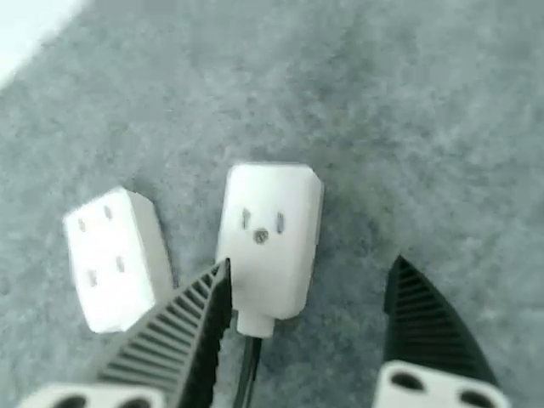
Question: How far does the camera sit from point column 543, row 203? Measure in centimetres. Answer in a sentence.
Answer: From where the picture was taken, point column 543, row 203 is about 12.9 cm away.

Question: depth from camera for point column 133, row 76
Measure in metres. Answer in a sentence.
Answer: The z-distance from the camera to point column 133, row 76 is 0.190 m.

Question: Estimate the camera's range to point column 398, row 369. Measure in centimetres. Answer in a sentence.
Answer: In camera coordinates, point column 398, row 369 has a depth of 7.7 cm.

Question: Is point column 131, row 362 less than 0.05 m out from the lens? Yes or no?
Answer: No

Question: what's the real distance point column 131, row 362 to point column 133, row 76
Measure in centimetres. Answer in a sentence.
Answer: The segment joining point column 131, row 362 and point column 133, row 76 has a length of 14.9 cm.

